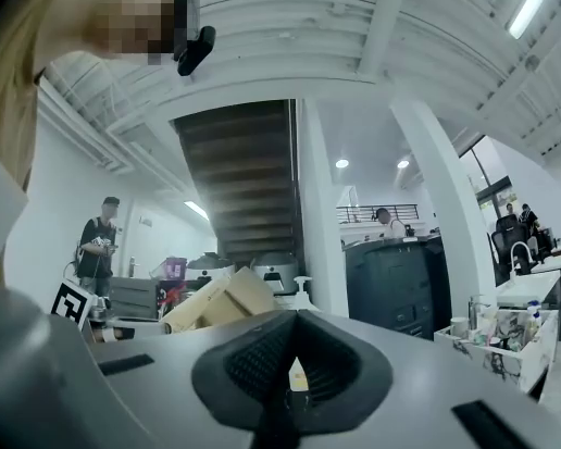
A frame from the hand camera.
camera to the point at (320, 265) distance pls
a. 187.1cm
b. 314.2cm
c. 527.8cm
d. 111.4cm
d.
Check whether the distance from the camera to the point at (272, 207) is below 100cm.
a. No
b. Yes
a.
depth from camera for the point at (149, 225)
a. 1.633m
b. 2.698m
b.
